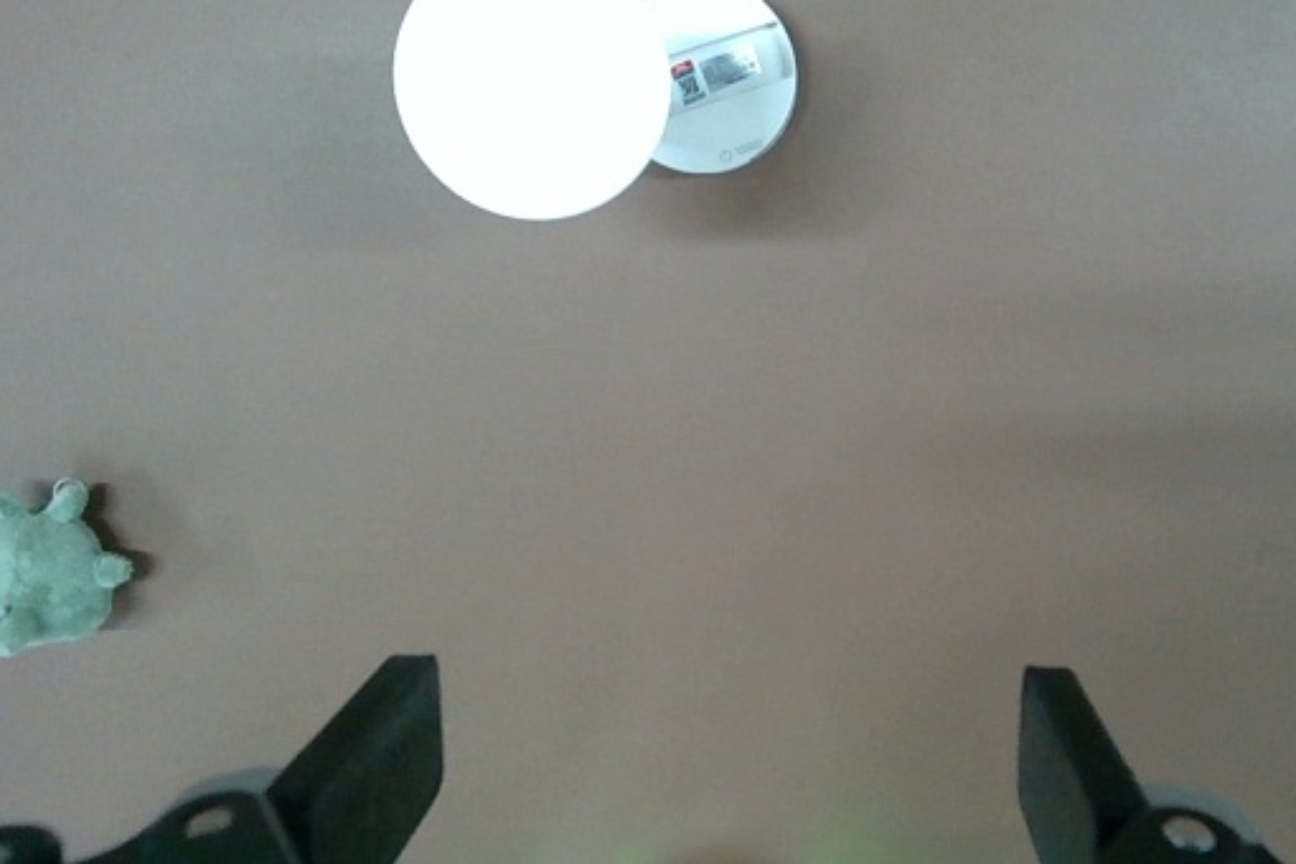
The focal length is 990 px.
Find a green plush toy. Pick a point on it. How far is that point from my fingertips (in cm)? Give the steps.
Where the fingertips would meet: pixel (731, 721), depth ≈ 16.4 cm
Green plush toy: pixel (41, 573), depth ≈ 66.7 cm
Forward = object depth - fingertip depth = 66.7 - 16.4 = 50.3 cm
Right of the fingertips ≈ -50.3 cm
Down from the fingertips ≈ 9.1 cm
Distance = √(forward² + right² + down²) = √(50.3² + (-50.3)² + 9.1²) = 71.7 cm
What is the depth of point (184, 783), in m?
0.74
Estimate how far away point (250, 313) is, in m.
0.67
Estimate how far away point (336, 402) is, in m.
0.68
